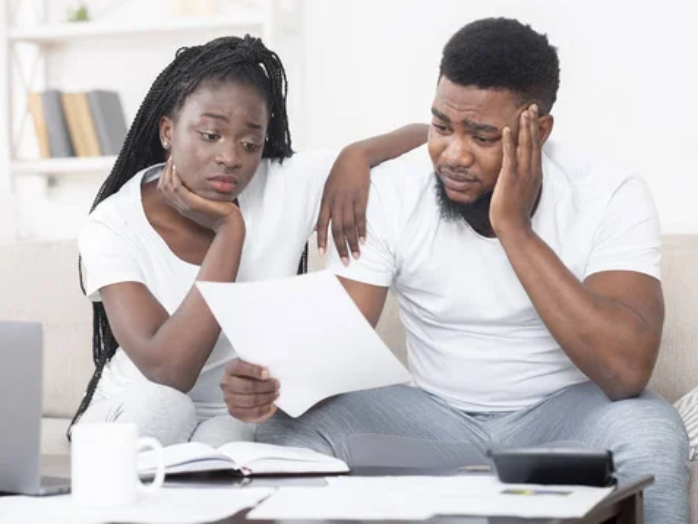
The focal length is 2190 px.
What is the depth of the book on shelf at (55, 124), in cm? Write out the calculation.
Opposite edges: (52, 90), (62, 157)
Actual size ≈ 18.9 cm
Size in pixels = √((62 − 52)² + (157 − 90)²) = 68 px
Distance from the camera = focal length × actual size / size in pixels = 2190 × 18.9 / 68 = 608.7 cm
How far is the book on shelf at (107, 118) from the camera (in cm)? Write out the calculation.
Opposite edges: (99, 90), (116, 155)
Actual size ≈ 18.6 cm
Size in pixels = √((116 − 99)² + (155 − 90)²) = 67 px
Distance from the camera = focal length × actual size / size in pixels = 2190 × 18.6 / 67 = 608.0 cm
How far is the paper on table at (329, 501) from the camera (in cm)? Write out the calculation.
Opposite edges: (249, 511), (432, 510)
Actual size ≈ 23.7 cm
Size in pixels = √((432 − 249)² + (511 − 510)²) = 183 px
Distance from the camera = focal length × actual size / size in pixels = 2190 × 23.7 / 183 = 283.6 cm
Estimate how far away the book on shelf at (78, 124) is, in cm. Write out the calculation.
Opposite edges: (72, 92), (89, 157)
Actual size ≈ 18.3 cm
Size in pixels = √((89 − 72)² + (157 − 92)²) = 67 px
Distance from the camera = focal length × actual size / size in pixels = 2190 × 18.3 / 67 = 598.2 cm
